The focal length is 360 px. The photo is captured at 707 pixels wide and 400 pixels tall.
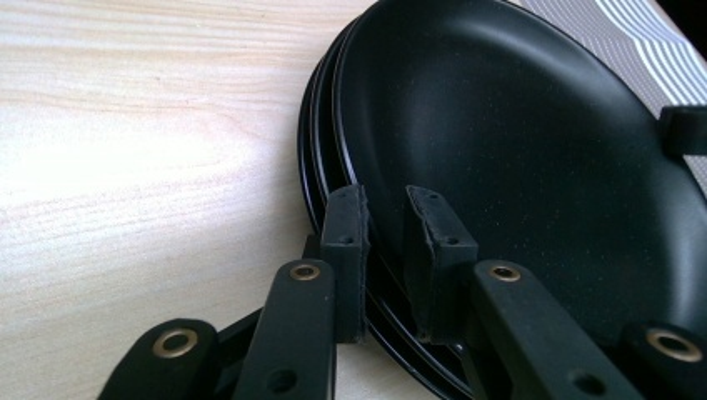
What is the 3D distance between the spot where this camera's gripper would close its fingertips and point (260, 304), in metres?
0.059

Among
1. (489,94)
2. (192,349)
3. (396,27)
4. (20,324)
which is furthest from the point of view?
(489,94)

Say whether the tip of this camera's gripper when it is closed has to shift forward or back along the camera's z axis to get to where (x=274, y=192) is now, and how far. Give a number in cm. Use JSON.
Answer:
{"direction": "forward", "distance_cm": 4.3}

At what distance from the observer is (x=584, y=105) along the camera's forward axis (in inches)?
8.32

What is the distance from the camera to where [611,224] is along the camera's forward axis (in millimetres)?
186

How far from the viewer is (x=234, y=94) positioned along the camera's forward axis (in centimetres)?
16.9

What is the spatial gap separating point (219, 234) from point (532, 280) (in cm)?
11.2

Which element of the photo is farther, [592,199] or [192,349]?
[592,199]

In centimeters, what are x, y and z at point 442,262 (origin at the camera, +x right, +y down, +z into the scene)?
(1.8, 1.3, 7.4)

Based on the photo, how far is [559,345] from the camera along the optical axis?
0.171 ft

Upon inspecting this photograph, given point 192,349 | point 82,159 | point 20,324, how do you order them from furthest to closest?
point 82,159 → point 20,324 → point 192,349

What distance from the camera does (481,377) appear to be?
6.7cm

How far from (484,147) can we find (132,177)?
0.157 metres

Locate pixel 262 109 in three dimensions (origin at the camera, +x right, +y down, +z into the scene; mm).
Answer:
(-43, -43, 172)

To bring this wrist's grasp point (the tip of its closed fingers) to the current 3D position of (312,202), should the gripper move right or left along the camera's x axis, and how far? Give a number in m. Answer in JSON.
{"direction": "left", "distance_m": 0.023}

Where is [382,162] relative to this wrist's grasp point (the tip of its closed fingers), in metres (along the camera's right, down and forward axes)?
(0.002, -0.023, 0.032)

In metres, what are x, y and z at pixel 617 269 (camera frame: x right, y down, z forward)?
(0.129, 0.034, 0.175)

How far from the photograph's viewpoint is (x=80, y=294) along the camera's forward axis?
115 mm

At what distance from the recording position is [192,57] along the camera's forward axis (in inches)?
6.62

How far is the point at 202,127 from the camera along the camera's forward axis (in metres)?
0.155

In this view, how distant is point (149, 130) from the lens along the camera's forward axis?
0.478 feet

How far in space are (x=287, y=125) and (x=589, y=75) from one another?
181mm

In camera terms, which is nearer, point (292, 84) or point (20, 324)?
point (20, 324)

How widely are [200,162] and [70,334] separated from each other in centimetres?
7.3

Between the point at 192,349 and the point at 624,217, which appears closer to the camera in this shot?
the point at 192,349

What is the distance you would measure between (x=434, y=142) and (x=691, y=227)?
14.5 centimetres

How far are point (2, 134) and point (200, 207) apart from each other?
0.227ft
